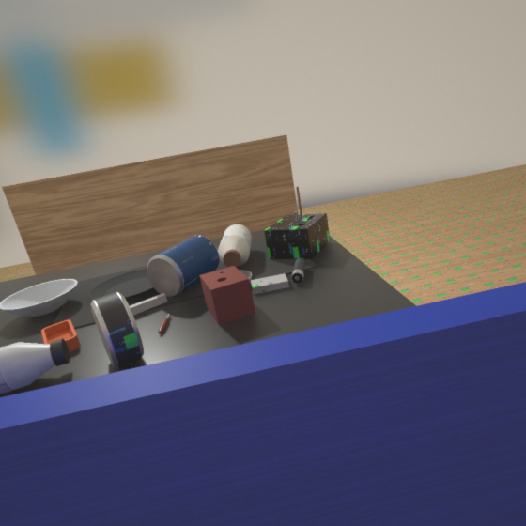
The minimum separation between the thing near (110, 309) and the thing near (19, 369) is 4.0 centimetres.
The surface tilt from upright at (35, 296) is 50 degrees.
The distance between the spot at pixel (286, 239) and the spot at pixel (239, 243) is 8.5 centimetres.
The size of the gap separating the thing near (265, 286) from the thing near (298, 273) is 0.6 centimetres.
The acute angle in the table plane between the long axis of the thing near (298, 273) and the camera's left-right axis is 81 degrees.
